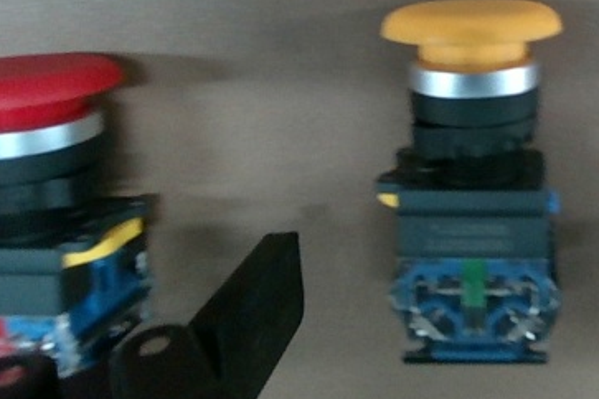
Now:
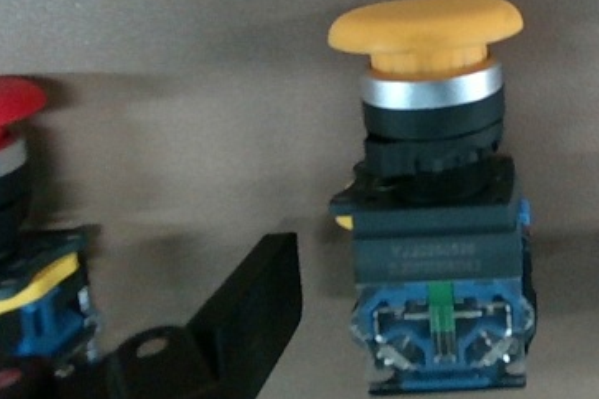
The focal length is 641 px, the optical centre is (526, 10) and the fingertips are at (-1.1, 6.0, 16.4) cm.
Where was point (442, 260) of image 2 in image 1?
[476, 239]
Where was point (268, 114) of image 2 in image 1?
[319, 101]
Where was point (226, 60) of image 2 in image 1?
[284, 49]
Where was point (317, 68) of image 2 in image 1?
[366, 60]
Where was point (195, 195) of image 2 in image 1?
[248, 172]
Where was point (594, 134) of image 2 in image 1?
out of view
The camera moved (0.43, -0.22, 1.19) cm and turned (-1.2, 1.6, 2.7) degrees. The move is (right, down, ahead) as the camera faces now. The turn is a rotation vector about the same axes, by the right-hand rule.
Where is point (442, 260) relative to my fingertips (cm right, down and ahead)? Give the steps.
Match in image 1: (476, 239)
Lens distortion: small
Without the rotation = (476, 239) rotated by (1.2, -1.6, -2.7) degrees = (469, 227)
Shift in y = 227 − 260 = -33 px
Pixels from centre = 227 − 10 = 217 px
Depth = (focal length × move down − pixels from centre × move ahead) ÷ shift = (641 × (-0.22) − 217 × 1.19) ÷ (-33) = (-141.02 − 258.23) ÷ (-33) = -399.25 ÷ (-33) = 12.1 cm
Right of the camera = (x − centre x) × depth ÷ focal length = (442 − 526) × 12.1 ÷ 641 = -1.6 cm
Down from the camera = (y − centre y) × depth ÷ focal length = (260 − 10) × 12.1 ÷ 641 = 4.7 cm
From the fingertips = (right, down, depth) − fingertips = (-1.6, 4.7, 12.1) − (-1.1, 6.0, 16.4) = (-0.5, -1.3, -4.3) cm
Between the fingers? maybe
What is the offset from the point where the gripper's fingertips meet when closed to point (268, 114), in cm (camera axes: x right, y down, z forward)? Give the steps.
Match in image 1: (319, 101)
Lens distortion: small
Without the rotation = (319, 101) rotated by (1.2, -1.6, -2.7) degrees = (304, 98)
Shift in x = 304 − 268 = 36 px
Pixels from centre = 304 − 526 = -222 px
Depth = (focal length × move right − pixels from centre × move ahead) ÷ shift = (641 × 0.43 − (-222) × 1.19) ÷ 36 = (275.63 − (-264.18)) ÷ 36 = 539.81 ÷ 36 = 15.0 cm
Right of the camera = (x − centre x) × depth ÷ focal length = (268 − 526) × 15.0 ÷ 641 = -6.0 cm
Down from the camera = (y − centre y) × depth ÷ focal length = (114 − 10) × 15.0 ÷ 641 = 2.4 cm
From the fingertips = (right, down, depth) − fingertips = (-6.0, 2.4, 15.0) − (-1.1, 6.0, 16.4) = (-4.9, -3.6, -1.4) cm
Between the fingers? no
